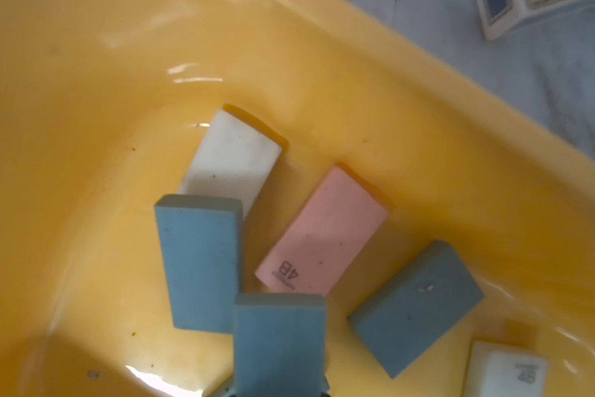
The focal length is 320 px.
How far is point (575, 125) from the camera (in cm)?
12.0
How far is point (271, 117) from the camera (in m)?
0.102
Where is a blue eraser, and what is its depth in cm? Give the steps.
Location: (278, 357)
Endpoints: (233, 379), (325, 379)
Apparent size = 325 - 233 = 92 px
Physical size ≈ 2.4 cm
Distance = focal length × physical size / apparent size = 320 × 2.4 / 92 = 8.3 cm
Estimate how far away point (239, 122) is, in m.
0.103
